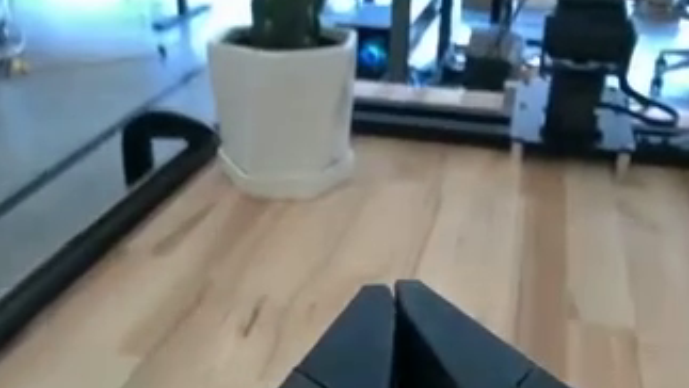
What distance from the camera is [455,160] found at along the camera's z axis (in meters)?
0.744

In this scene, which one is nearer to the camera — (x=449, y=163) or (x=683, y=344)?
(x=683, y=344)

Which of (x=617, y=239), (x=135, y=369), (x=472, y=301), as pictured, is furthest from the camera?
(x=617, y=239)

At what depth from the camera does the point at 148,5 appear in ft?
17.811

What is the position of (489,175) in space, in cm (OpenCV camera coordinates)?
(14.7, -1.8, 71.0)

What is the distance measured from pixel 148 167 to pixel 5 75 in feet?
14.192

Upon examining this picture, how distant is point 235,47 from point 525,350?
13.82 inches

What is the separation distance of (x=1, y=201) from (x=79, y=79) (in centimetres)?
182.4

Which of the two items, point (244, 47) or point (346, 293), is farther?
point (244, 47)

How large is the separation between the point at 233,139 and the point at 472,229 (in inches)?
9.50

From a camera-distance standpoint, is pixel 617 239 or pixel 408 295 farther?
pixel 617 239

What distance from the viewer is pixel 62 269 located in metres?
0.529

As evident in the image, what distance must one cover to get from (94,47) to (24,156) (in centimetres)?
195.5

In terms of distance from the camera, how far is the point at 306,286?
532mm

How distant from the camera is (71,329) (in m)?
0.485

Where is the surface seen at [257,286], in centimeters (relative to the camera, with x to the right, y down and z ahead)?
(-6.8, 7.2, 53.3)

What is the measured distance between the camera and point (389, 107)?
845mm

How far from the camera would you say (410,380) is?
88 millimetres

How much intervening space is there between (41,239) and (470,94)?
2044 millimetres

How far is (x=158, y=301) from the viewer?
51.4 centimetres

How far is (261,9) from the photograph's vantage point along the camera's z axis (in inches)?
24.68

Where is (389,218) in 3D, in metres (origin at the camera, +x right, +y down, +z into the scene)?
(0.040, 0.022, 0.629)

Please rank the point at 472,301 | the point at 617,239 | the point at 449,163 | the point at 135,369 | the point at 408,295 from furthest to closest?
1. the point at 449,163
2. the point at 617,239
3. the point at 472,301
4. the point at 135,369
5. the point at 408,295
